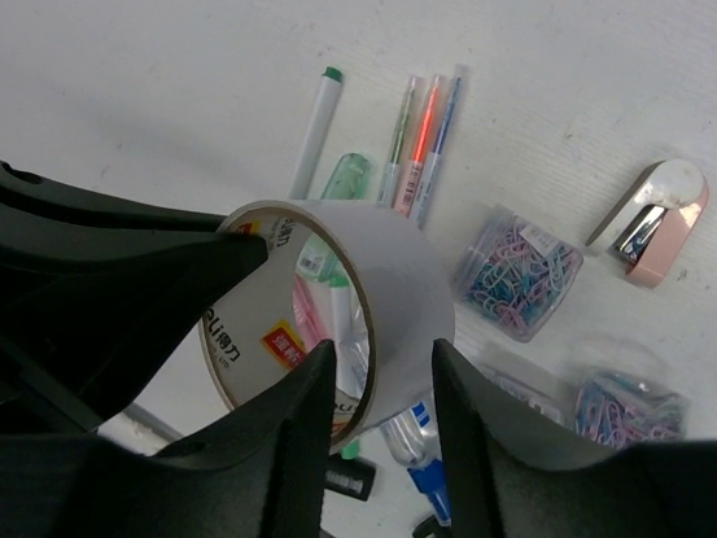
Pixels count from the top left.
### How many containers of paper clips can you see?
Two containers.

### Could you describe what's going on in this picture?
A black gripper is reaching over a white surface scattered with stationery. A wide roll of tape is in the foreground, with pens, markers, paper clips and a small stapler lying around it. Some dark gripper parts also show along the bottom edge.

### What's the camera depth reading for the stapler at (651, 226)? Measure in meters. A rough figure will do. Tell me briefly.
Looks like 0.26 m.

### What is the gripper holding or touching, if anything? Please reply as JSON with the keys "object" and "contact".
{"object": "roll of wide tape", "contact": true}

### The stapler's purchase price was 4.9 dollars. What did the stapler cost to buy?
The stapler cost 4.9 dollars.

